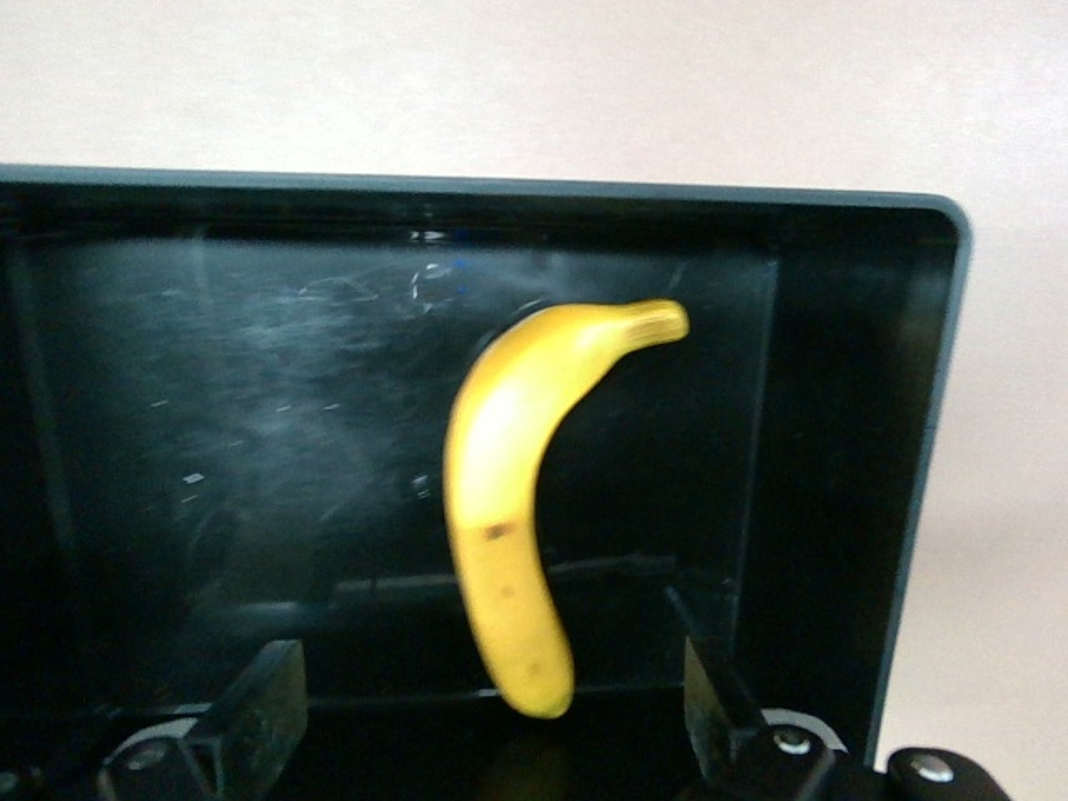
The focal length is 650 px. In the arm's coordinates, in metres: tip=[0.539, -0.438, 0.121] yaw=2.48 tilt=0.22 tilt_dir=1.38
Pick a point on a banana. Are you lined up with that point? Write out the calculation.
Banana: at (528, 379)
Where the gripper would land: (489, 506)
Error right in the image ≈ 0.017 m
Error up in the image ≈ 0.048 m
Image right, in the arm's axes = (cos(yaw), sin(yaw)) = (cos(2.48), sin(2.48)) = (-0.789, 0.614)
Image up, in the arm's axes = (-sin(yaw), cos(yaw)) = (-0.614, -0.789)
Move = error right · image right + error up · image up = 0.017 · (-0.789, 0.614) + 0.048 · (-0.614, -0.789) = (-0.043, -0.027) m
New position = tip + move = (0.539, -0.438) + (-0.043, -0.027) = (0.496, -0.465) m
Length of the move = √((-0.043)² + (-0.027)²) = 0.051 m
Lined up (within 0.02 m)? 0.051 ≥ 0.02, so no
